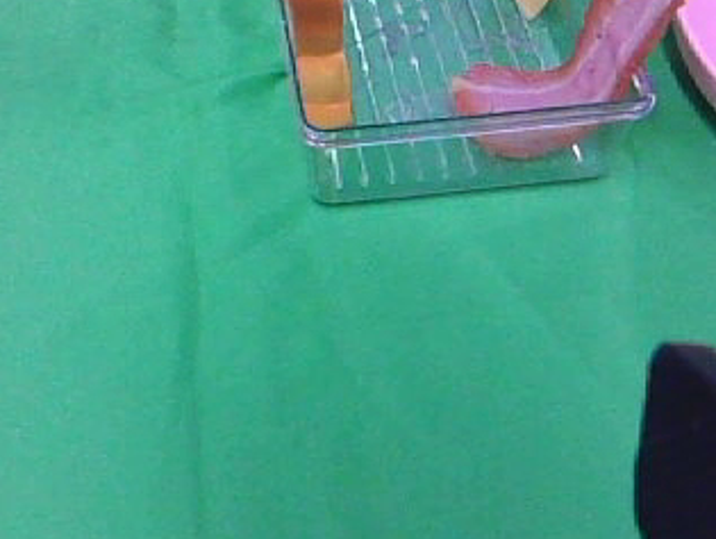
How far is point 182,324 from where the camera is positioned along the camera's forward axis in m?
0.412

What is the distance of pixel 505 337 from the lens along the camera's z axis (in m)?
0.417

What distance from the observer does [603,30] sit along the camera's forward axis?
0.444m

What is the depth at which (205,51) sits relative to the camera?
48.9 centimetres

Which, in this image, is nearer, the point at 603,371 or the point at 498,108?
the point at 603,371

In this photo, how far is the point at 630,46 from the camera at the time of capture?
1.403 feet

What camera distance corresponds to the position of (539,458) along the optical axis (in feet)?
1.286

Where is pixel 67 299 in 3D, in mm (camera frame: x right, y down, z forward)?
(-108, 11, 415)

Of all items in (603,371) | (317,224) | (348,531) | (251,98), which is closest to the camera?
(348,531)

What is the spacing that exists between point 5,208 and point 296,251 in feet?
0.385

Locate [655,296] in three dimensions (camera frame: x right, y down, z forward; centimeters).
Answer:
(10.9, 0.9, 43.0)

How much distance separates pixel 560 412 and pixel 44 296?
19.0cm

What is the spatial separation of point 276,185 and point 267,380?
87 millimetres

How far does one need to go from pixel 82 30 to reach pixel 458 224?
0.193 m

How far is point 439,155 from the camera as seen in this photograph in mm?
454

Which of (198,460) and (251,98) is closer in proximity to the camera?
(198,460)

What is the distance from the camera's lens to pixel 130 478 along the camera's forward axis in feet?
1.243

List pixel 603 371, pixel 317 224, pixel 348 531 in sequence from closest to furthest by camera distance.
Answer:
pixel 348 531, pixel 603 371, pixel 317 224

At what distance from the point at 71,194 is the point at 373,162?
12.2cm

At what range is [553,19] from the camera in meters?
0.504

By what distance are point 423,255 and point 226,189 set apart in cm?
8.3

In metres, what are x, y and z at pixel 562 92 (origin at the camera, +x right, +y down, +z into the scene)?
(0.082, -0.071, 0.455)

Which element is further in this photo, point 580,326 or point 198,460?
point 580,326
